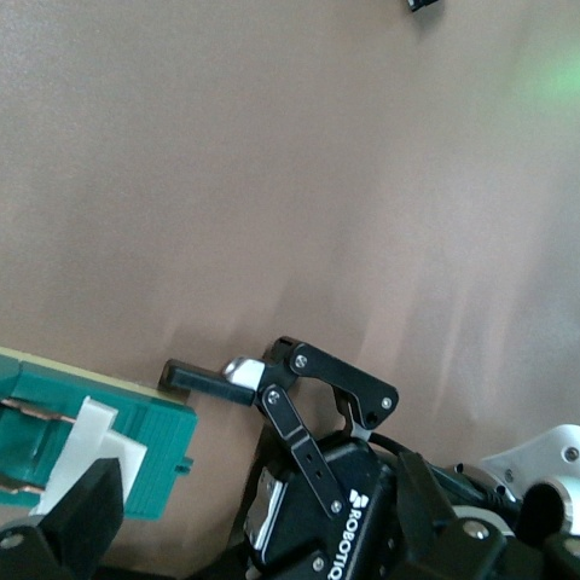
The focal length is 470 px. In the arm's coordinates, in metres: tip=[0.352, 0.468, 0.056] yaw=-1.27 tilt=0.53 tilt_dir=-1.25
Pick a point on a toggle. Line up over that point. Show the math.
Toggle: at (83, 453)
Spot straight below the gripper: (199, 408)
Offset right in the image ~ -0.054 m
Offset up in the image ~ 0.011 m (measured parallel to the ground, though from here the point appears below the landing spot)
Image right, in the arm's axes = (cos(yaw), sin(yaw)) = (cos(-1.27), sin(-1.27)) = (0.296, -0.955)
Image up, in the arm's axes = (-sin(yaw), cos(yaw)) = (0.955, 0.296)
Move = offset right * image right + offset up * image up = -0.054 * (0.296, -0.955) + 0.011 * (0.955, 0.296) = (-0.005, 0.055) m
New position = tip + move = (0.352, 0.468) + (-0.005, 0.055) = (0.347, 0.523) m
Length of the move = sqrt((-0.005)**2 + 0.055**2) = 0.055 m
Already lined up (within 0.02 m)? 0.055 >= 0.02, so no
